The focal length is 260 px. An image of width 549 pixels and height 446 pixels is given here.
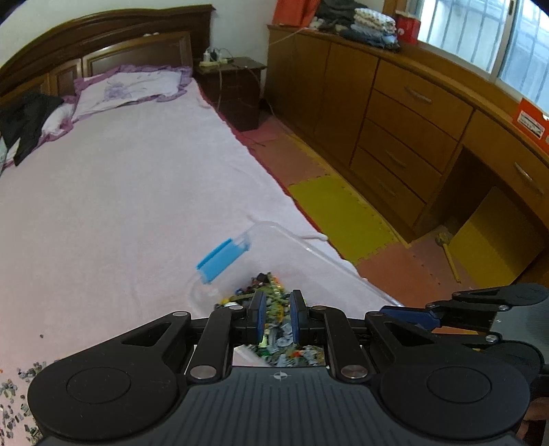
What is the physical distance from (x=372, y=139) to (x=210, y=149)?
2.753ft

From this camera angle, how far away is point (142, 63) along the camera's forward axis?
123.8cm

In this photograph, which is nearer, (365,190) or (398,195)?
(398,195)

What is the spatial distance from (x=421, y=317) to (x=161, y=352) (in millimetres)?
180

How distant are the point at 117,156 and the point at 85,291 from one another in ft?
1.828

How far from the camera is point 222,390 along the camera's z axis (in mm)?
52

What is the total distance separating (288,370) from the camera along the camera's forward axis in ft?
0.200

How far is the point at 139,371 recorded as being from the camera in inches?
2.12

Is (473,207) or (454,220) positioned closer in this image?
(473,207)

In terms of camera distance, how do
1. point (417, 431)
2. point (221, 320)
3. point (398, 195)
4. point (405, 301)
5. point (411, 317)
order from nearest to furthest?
point (417, 431)
point (221, 320)
point (411, 317)
point (405, 301)
point (398, 195)

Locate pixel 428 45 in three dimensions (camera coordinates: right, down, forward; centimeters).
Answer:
(92.8, -119.9, 108.5)

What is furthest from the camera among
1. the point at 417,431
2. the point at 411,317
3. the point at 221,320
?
the point at 411,317

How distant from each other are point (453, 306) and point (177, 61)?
1.919 m

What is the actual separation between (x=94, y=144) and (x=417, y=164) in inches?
56.24

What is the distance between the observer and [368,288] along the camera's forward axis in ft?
1.153

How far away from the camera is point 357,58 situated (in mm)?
1050

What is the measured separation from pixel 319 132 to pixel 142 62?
4.331 ft

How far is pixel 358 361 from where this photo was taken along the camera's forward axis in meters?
0.063

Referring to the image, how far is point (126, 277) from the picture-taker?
461 millimetres

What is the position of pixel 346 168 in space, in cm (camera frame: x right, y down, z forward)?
(39.2, -40.0, 148.2)

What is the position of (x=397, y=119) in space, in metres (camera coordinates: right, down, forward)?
(0.537, -0.534, 1.014)

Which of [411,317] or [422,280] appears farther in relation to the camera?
[422,280]

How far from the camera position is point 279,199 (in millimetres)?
673
